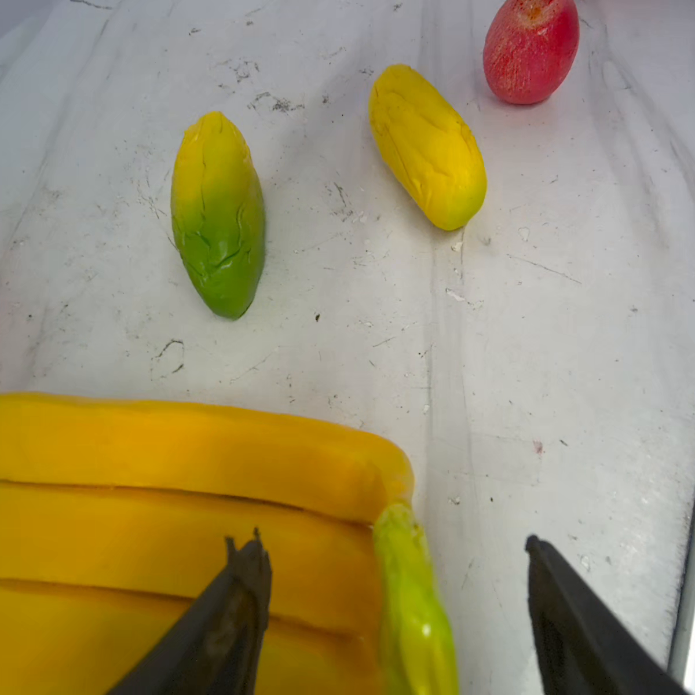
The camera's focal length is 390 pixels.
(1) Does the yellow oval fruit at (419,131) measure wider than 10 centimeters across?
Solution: nope
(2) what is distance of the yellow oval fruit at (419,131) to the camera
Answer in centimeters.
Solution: approx. 22.1 centimeters
